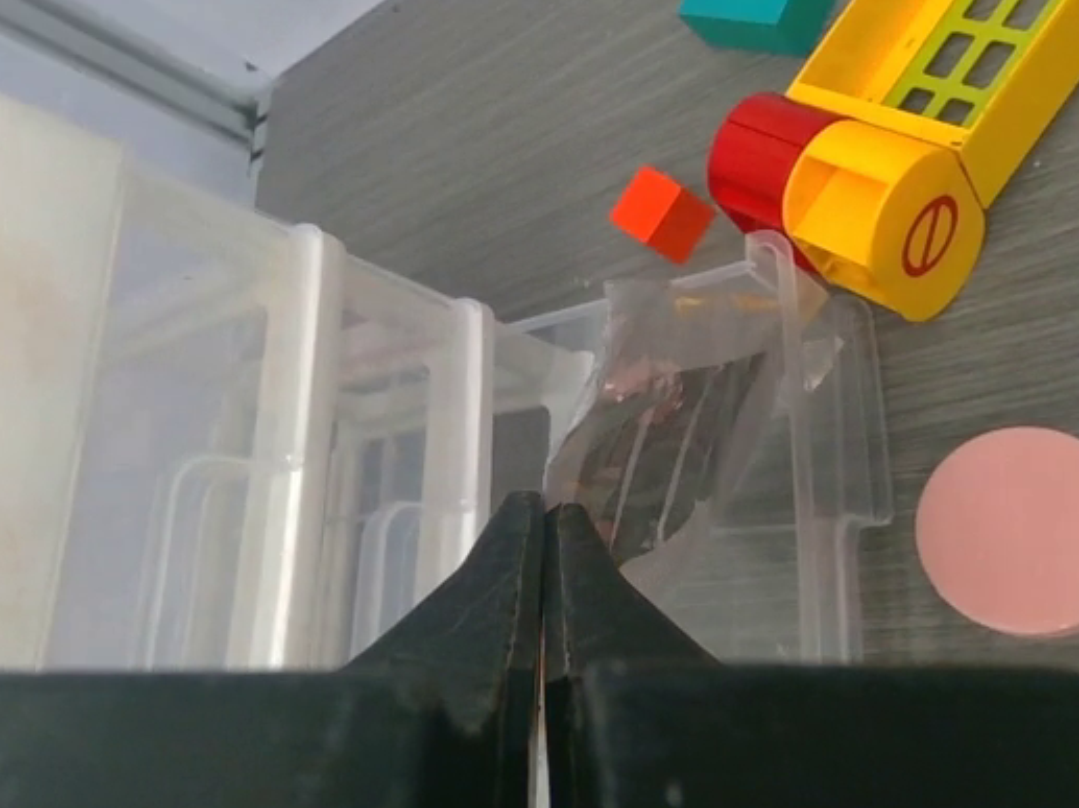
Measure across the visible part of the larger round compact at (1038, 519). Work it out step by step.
Real size ~ 5.3 cm
Edges: (995, 627), (1071, 437)
Size in pixels = sqrt((1071 - 995)**2 + (627 - 437)**2) = 205 px
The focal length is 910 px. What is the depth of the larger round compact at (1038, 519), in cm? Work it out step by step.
Depth = focal length * real size / size in pixels = 910 * 5.3 / 205 = 23.5 cm
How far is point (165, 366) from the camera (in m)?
0.221
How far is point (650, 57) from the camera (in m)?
0.388
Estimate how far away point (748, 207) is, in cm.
27.3
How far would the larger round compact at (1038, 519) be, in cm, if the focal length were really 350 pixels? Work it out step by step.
Depth = focal length * real size / size in pixels = 350 * 5.3 / 205 = 9.0 cm
